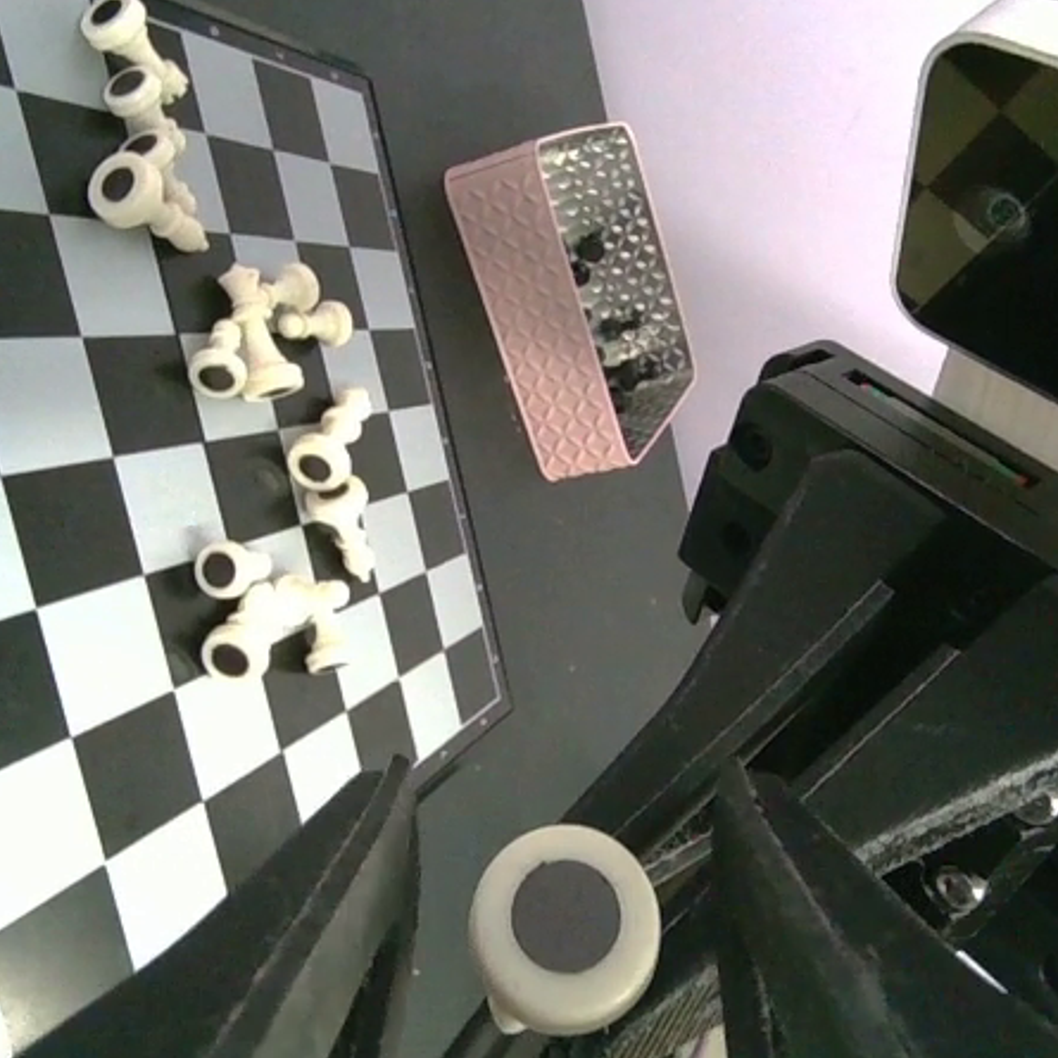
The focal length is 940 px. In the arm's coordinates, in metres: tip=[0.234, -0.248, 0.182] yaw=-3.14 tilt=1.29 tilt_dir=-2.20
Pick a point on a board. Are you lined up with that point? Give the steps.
Board: pixel (32, 790)
Spot straight below the gripper: (569, 821)
Error right in the picture ≈ 0.050 m, after correcting for the viewing angle (in raw pixels, the point is left of the landing spot)
Error up in the picture ≈ 0.017 m
Picture right, in the arm's axes = (cos(yaw), sin(yaw)) = (cos(-3.14), sin(-3.14)) = (-1.000, -0.002)
Picture up, in the arm's axes = (-sin(yaw), cos(yaw)) = (0.002, -1.000)
Move = error right × picture right + error up × picture up = 0.050 × (-1.000, -0.002) + 0.017 × (0.002, -1.000) = (-0.050, -0.017) m
Target = tip + move = (0.234, -0.248) + (-0.050, -0.017) = (0.184, -0.265) m
Length of the move = √((-0.050)² + (-0.017)²) = 0.053 m
Lined up (within 0.02 m)? 0.053 ≥ 0.02, so no
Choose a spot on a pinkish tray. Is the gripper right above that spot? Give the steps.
Pinkish tray: pixel (524, 272)
Spot straight below the gripper: (569, 821)
Error right in the picture ≈ 0.228 m, after correcting for the viewing angle (in raw pixels, the point is left of the landing spot)
Error up in the picture ≈ 0.285 m
Picture right, in the arm's axes = (cos(yaw), sin(yaw)) = (cos(-3.14), sin(-3.14)) = (-1.000, -0.002)
Picture up, in the arm's axes = (-sin(yaw), cos(yaw)) = (0.002, -1.000)
Move = error right × picture right + error up × picture up = 0.228 × (-1.000, -0.002) + 0.285 × (0.002, -1.000) = (-0.227, -0.285) m
Target = tip + move = (0.234, -0.248) + (-0.227, -0.285) = (0.007, -0.533) m
Length of the move = √((-0.227)² + (-0.285)²) = 0.364 m
Lined up (within 0.02 m)? 0.364 ≥ 0.02, so no
